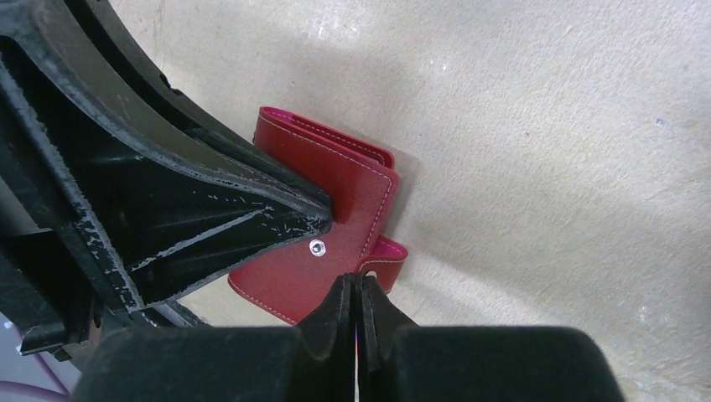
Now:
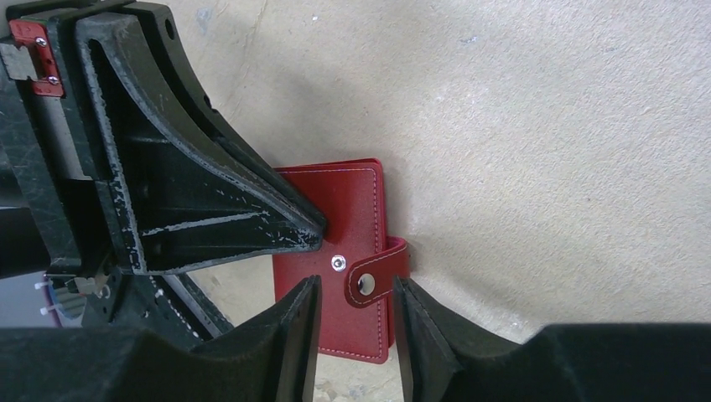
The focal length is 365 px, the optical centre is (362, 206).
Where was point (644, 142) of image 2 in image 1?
[572, 64]
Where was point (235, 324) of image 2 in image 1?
[212, 324]
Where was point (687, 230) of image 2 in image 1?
[625, 148]
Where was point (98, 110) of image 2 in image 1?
moved
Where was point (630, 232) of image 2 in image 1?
[572, 160]
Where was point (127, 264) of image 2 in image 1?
moved
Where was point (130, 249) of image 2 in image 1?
moved
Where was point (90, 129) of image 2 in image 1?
moved
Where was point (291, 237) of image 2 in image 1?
moved
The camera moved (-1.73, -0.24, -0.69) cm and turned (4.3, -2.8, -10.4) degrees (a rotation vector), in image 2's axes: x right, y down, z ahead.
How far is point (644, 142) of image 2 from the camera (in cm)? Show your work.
Same point in image 1: (572, 64)
Lens distortion: small
Corrected for the turn = (572, 64) rotated by (-4.3, 2.8, 10.4) degrees = (612, 132)
Disparity in x = 612 - 644 = -32 px
Pixels from centre = 612 - 362 = 250 px
Depth = (focal length * move right - pixels from centre * move ahead) / disparity = (365 * (-1.73) - 250 * (-0.69)) / (-32) = (-631.45 - (-172.5)) / (-32) = -458.95 / (-32) = 14.3 cm
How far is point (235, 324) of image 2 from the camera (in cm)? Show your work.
Same point in image 1: (212, 324)
Lens distortion: small
Corrected for the turn = (212, 324) rotated by (-4.3, 2.8, 10.4) degrees = (208, 324)
Disparity in x = 208 - 235 = -27 px
Pixels from centre = 208 - 362 = -154 px
Depth = (focal length * move right - pixels from centre * move ahead) / disparity = (365 * (-1.73) - (-154) * (-0.69)) / (-27) = (-631.45 - 106.26) / (-27) = -737.71 / (-27) = 27.3 cm
